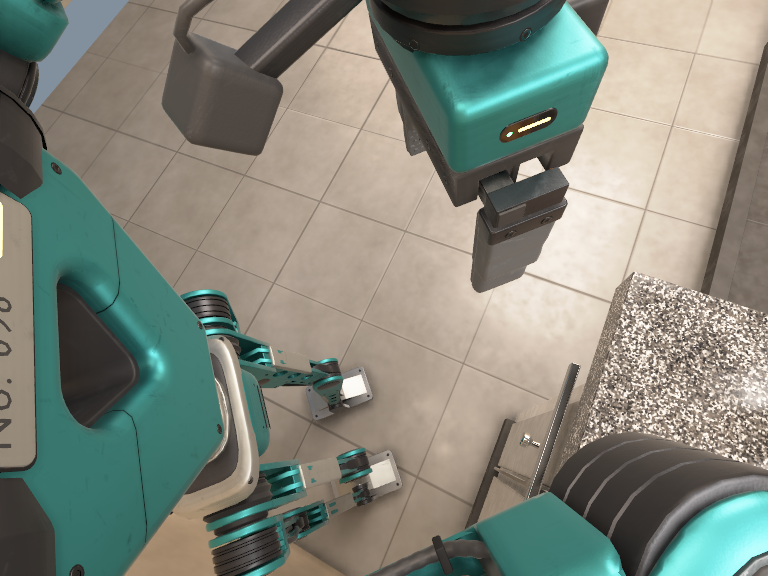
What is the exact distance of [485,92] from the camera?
119 mm

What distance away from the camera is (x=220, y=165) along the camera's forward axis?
6.022ft

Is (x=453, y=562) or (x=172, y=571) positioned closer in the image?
(x=453, y=562)

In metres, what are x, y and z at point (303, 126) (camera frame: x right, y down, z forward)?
(-0.354, -0.710, 1.843)

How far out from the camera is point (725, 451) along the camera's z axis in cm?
42.1

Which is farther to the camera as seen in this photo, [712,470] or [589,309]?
[589,309]

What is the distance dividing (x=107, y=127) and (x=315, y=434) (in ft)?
5.89

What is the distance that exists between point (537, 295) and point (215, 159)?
1.46 meters

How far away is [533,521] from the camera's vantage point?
0.16m

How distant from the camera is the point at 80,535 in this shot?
211mm

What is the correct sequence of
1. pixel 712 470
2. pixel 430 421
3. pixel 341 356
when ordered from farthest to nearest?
pixel 341 356 > pixel 430 421 > pixel 712 470

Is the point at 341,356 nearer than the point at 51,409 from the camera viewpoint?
No

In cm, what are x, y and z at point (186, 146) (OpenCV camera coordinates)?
(-89.7, -64.3, 190.4)

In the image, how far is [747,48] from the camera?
164.6 centimetres

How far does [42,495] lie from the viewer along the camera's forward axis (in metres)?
0.20

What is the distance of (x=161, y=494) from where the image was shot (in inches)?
10.91

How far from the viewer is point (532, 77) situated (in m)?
0.12

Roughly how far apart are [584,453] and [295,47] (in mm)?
190

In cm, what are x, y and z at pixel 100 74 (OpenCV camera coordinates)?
(-146.6, -110.4, 216.8)

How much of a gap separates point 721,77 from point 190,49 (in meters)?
2.16

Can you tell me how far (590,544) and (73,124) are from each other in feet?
8.72

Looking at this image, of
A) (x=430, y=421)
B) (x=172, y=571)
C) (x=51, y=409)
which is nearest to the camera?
(x=51, y=409)

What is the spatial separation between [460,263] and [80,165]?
5.972ft
